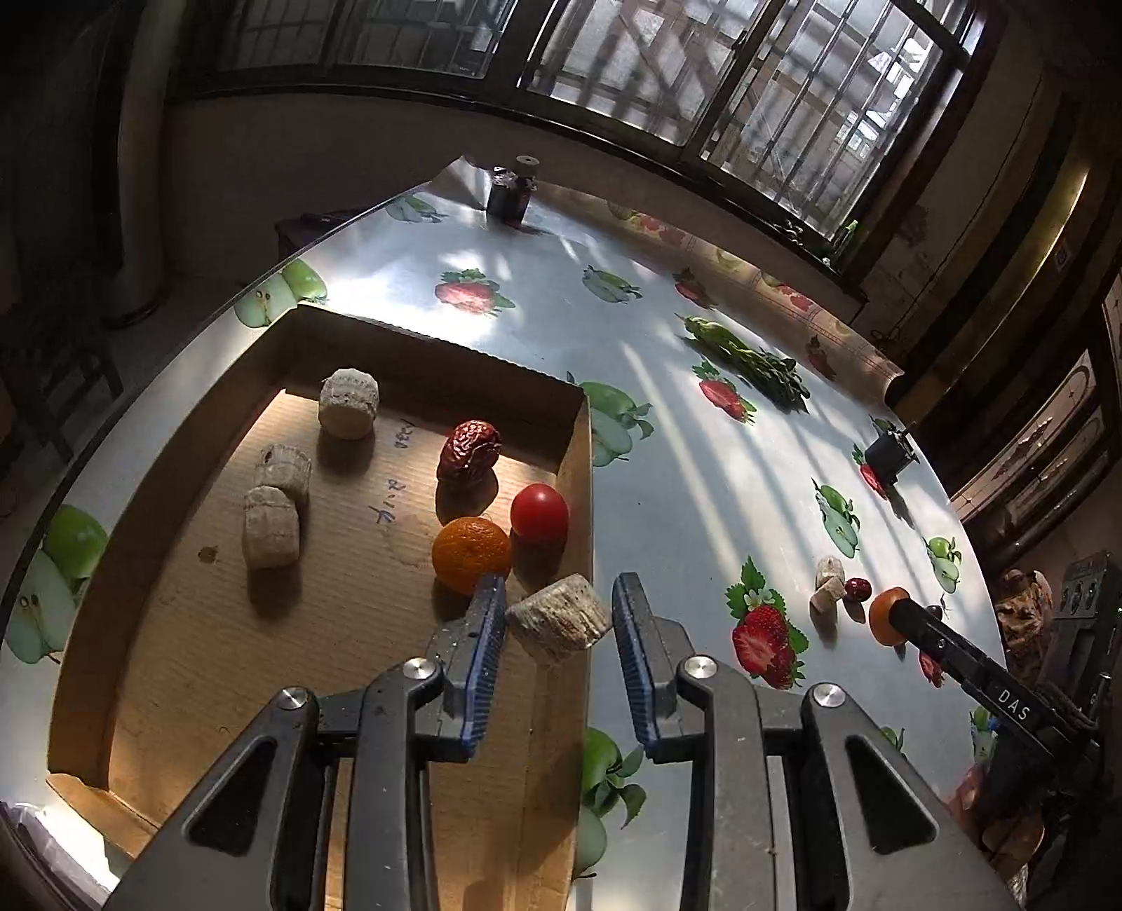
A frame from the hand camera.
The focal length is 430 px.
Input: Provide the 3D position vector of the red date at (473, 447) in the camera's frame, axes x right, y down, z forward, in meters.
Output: -0.045, -0.013, 0.223
